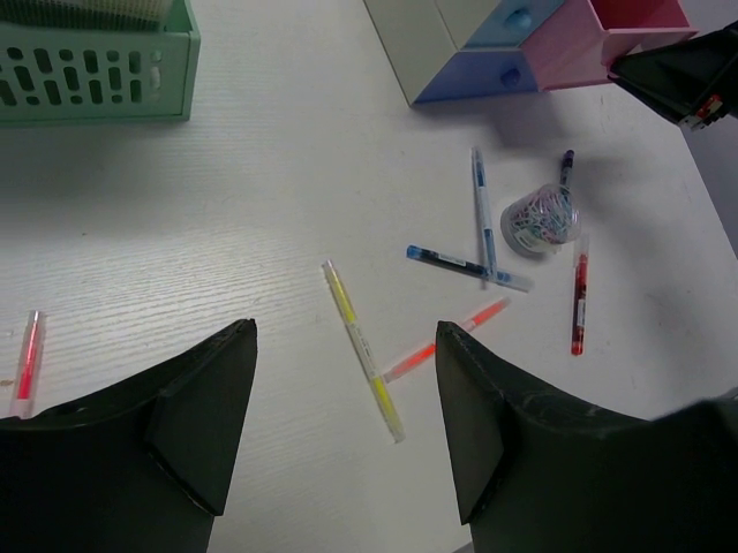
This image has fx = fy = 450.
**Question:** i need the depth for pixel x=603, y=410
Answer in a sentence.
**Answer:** The z-distance from the camera to pixel x=603, y=410 is 0.077 metres.

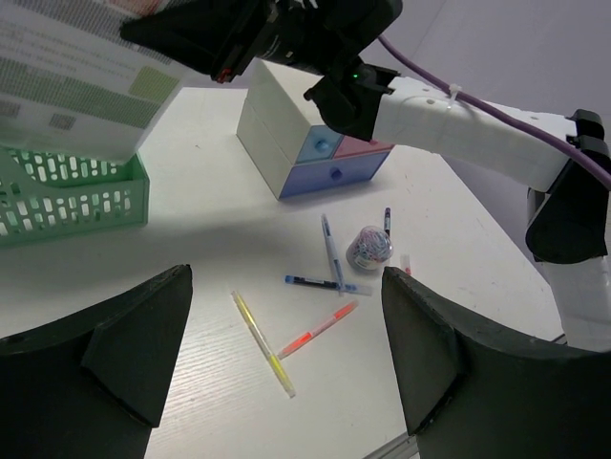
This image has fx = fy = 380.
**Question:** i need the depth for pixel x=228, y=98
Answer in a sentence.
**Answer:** The z-distance from the camera to pixel x=228, y=98 is 0.762 metres.

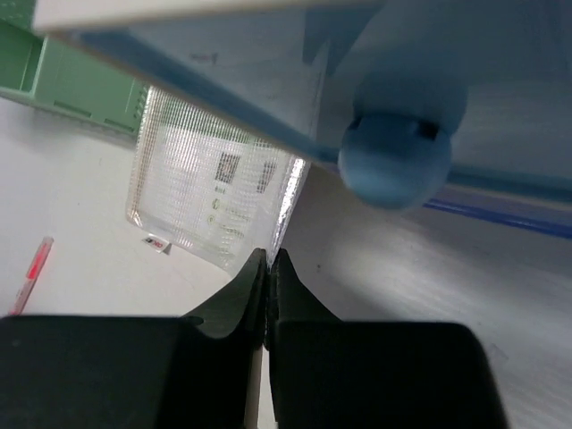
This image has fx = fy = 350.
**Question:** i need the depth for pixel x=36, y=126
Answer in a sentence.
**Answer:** The z-distance from the camera to pixel x=36, y=126 is 0.429 metres.

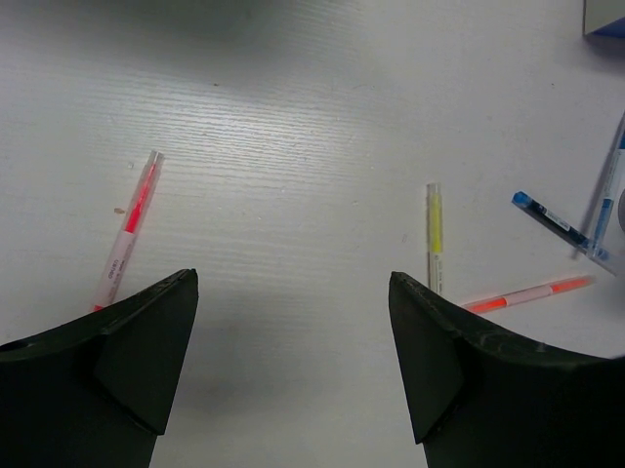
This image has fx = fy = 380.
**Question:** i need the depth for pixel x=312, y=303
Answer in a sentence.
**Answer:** The z-distance from the camera to pixel x=312, y=303 is 0.277 metres.

